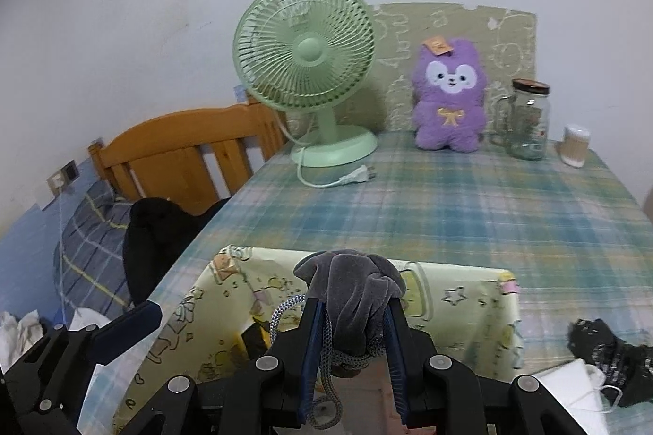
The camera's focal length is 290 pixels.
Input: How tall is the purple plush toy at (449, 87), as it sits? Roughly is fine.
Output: 0.18 m
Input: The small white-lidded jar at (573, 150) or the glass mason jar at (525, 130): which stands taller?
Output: The glass mason jar
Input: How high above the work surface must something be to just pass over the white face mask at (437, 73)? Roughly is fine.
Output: 0.15 m
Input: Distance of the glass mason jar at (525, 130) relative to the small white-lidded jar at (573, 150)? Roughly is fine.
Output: 0.11 m
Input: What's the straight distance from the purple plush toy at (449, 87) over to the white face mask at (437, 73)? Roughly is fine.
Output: 0.03 m
